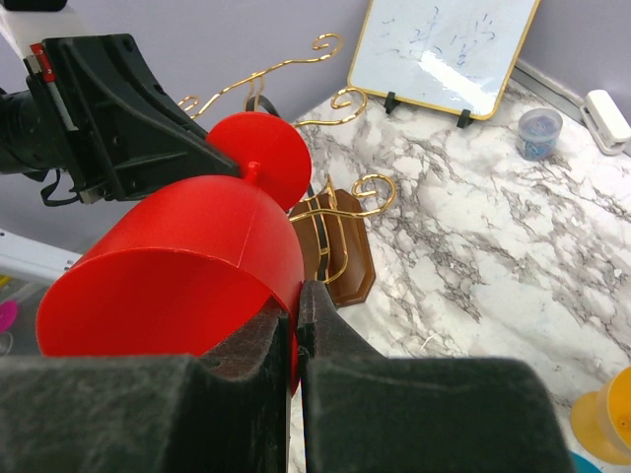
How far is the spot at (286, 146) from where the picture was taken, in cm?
approximately 24.8 cm
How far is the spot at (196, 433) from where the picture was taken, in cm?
approximately 3.2 cm
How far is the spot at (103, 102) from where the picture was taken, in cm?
approximately 23.4 cm
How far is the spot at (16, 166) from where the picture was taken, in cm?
approximately 27.9 cm
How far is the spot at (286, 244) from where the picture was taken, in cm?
approximately 14.8 cm
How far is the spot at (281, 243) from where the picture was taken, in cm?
approximately 14.3 cm
